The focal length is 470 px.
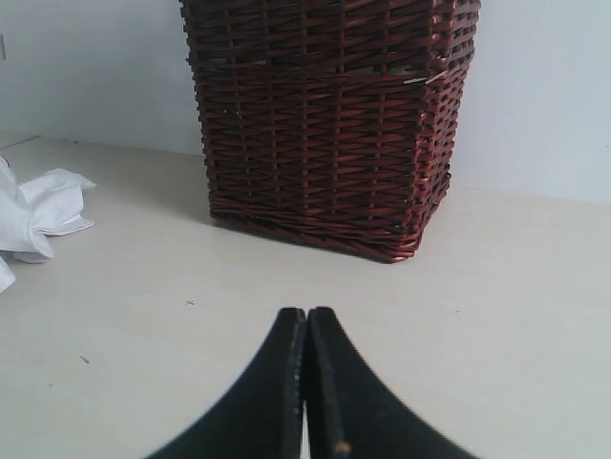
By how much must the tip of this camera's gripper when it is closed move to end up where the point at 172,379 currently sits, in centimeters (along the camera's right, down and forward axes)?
(-10.5, 10.2, 25.9)

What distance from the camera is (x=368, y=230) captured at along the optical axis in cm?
52.4

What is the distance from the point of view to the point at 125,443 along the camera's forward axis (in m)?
0.329

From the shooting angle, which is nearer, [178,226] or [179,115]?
[178,226]

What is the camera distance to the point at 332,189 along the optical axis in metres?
0.514

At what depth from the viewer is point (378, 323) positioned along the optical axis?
43.2 cm

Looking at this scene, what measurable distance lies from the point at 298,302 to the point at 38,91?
2.570 ft

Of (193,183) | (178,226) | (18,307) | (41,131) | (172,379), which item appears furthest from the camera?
(41,131)

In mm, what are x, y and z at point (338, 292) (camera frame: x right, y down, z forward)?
(35, 82, 475)

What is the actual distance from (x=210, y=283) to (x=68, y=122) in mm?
645

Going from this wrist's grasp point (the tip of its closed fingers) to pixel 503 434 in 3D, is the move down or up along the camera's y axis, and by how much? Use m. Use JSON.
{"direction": "down", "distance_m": 0.122}

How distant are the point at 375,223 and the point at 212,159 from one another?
20.2cm

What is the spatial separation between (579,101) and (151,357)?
551 millimetres

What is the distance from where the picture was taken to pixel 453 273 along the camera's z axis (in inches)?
19.64

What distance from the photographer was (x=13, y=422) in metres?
0.345

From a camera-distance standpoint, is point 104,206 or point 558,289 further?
point 104,206

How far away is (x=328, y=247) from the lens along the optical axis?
0.551 m

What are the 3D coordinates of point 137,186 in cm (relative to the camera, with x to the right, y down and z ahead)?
(-25.6, -3.7, 72.7)

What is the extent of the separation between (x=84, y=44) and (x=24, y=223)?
452mm

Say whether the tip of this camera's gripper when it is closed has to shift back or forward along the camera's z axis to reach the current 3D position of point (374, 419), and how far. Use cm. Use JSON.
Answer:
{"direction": "back", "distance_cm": 5.0}

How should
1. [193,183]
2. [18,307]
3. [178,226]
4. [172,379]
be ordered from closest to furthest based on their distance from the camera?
[172,379] < [18,307] < [178,226] < [193,183]

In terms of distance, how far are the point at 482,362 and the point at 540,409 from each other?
2.12 inches

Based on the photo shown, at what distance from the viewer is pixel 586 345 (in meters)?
0.402

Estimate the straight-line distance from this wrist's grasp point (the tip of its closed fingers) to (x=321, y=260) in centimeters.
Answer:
40.8

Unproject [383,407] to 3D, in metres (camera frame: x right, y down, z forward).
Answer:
(0.012, 0.031, 0.074)

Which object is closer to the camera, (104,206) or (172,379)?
(172,379)

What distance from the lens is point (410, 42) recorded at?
405 mm
